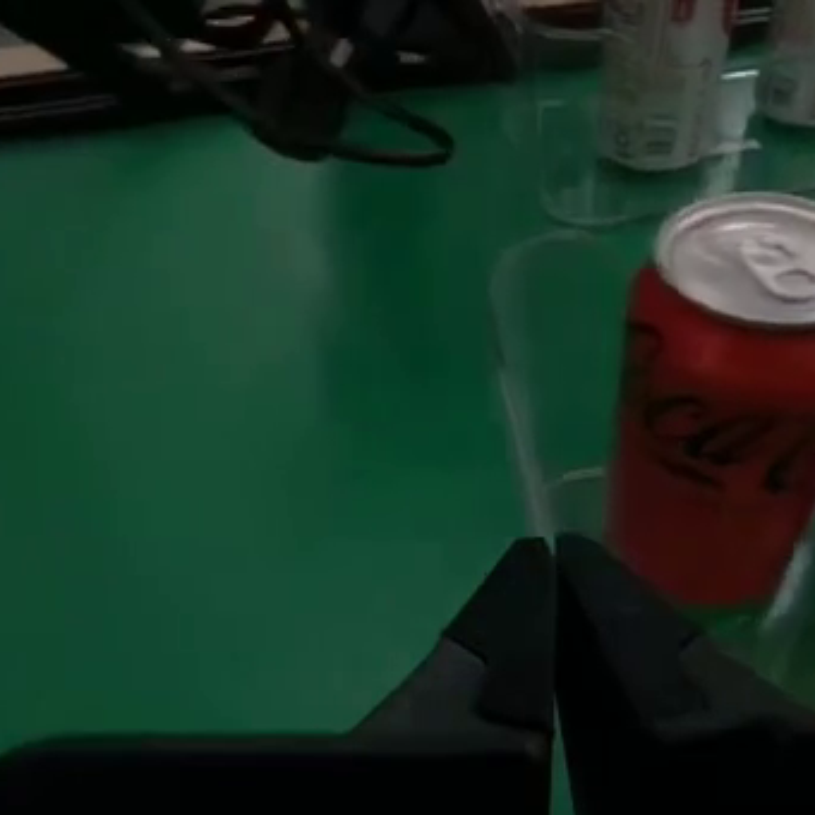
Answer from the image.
1. On which side, left or right, of the fingers is the silver can seen at [665, 46]?
Right.
